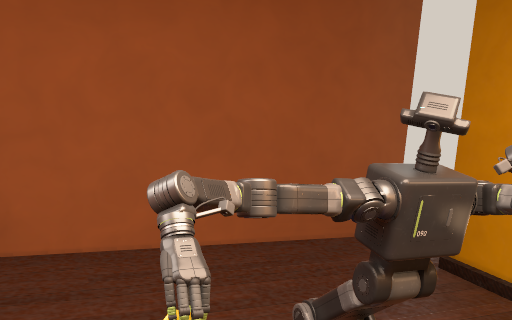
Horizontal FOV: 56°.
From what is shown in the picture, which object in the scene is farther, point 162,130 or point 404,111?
point 162,130

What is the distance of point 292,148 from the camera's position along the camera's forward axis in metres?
4.54

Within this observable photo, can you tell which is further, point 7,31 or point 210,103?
point 210,103

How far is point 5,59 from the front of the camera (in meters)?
3.45

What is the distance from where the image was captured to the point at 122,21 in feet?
12.28

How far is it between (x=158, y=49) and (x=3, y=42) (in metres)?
1.10

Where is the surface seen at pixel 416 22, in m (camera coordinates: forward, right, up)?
(4.927, 1.628, 1.395)

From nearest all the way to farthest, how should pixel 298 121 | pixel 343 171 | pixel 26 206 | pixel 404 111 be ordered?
pixel 404 111
pixel 26 206
pixel 298 121
pixel 343 171

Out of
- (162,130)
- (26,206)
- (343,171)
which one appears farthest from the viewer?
(343,171)

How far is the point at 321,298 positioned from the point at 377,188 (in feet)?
1.88

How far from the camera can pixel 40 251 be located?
12.271ft

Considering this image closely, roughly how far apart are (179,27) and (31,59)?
1141mm

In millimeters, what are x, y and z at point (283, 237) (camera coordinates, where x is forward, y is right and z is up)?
(4643, 263, -741)

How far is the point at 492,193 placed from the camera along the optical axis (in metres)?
1.41

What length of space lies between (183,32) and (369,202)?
306.3cm

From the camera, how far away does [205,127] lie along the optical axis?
13.618ft

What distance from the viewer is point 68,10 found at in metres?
3.57

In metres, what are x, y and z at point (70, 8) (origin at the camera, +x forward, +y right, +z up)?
(3.576, -1.365, 1.115)

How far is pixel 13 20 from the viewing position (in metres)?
3.43

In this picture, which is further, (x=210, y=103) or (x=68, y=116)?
(x=210, y=103)

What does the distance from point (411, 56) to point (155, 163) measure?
9.244 feet

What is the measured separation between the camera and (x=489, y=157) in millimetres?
3888

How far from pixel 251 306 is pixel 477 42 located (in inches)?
110.68
